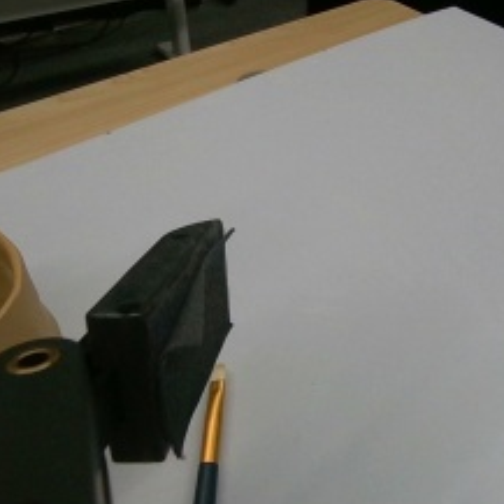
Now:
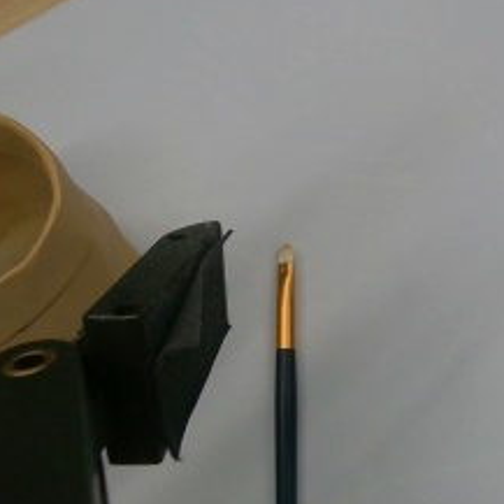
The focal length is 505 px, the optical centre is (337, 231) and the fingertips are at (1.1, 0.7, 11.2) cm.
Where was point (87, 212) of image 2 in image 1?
[39, 312]
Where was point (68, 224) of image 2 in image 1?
[21, 313]
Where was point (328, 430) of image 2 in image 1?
out of view
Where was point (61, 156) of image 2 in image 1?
[26, 263]
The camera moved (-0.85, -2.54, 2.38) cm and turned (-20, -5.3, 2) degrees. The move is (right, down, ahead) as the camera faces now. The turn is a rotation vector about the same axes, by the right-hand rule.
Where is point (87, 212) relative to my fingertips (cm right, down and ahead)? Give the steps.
Match in image 1: (39, 312)
Lens distortion: small
Corrected for the turn = (39, 312) rotated by (20, 5.3, -2) degrees = (98, 143)
Shift in y = 143 - 212 = -69 px
Pixels from centre = 143 - 231 = -88 px
Depth = (focal length * move down - pixels from centre * move ahead) / shift = (505 * (-2.54) - (-88) * 2.38) / (-69) = (-1282.7 - (-209.44)) / (-69) = -1073.26 / (-69) = 15.6 cm
Right of the camera = (x - centre x) * depth / focal length = (87 - 337) * 15.6 / 505 = -7.7 cm
Down from the camera = (y - centre y) * depth / focal length = (212 - 231) * 15.6 / 505 = -0.6 cm
Offset = (right, down, depth) - fingertips = (-7.7, -0.6, 15.6) - (1.1, 0.7, 11.2) = (-8.8, -1.3, 4.4) cm
Would the fingertips close on that exact spot? no
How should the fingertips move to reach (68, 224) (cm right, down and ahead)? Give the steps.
Match in image 1: (21, 313)
Lens distortion: small
Corrected for the turn = (21, 313) rotated by (20, 5.3, -2) degrees = (82, 145)
Shift in y = 145 - 224 = -79 px
Pixels from centre = 145 - 231 = -86 px
Depth = (focal length * move down - pixels from centre * move ahead) / shift = (505 * (-2.54) - (-86) * 2.38) / (-79) = (-1282.7 - (-204.68)) / (-79) = -1078.02 / (-79) = 13.6 cm
Right of the camera = (x - centre x) * depth / focal length = (68 - 337) * 13.6 / 505 = -7.2 cm
Down from the camera = (y - centre y) * depth / focal length = (224 - 231) * 13.6 / 505 = -0.2 cm
Offset = (right, down, depth) - fingertips = (-7.2, -0.2, 13.6) - (1.1, 0.7, 11.2) = (-8.3, -0.9, 2.4) cm
Would the fingertips close on that exact spot? no
